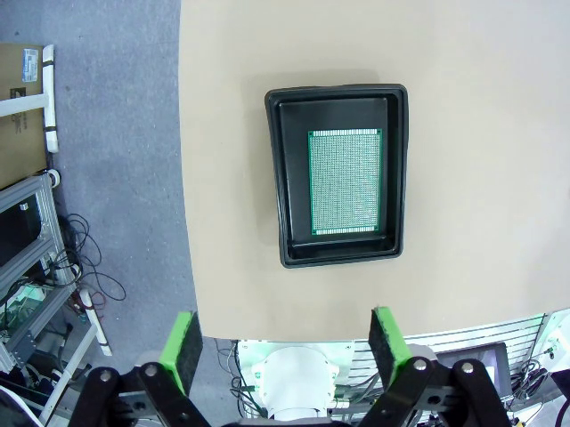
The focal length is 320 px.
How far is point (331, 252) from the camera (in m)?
0.363
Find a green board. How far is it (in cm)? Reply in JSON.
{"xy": [345, 157], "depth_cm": 33.8}
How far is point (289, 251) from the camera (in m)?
0.354
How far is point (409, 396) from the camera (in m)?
0.081
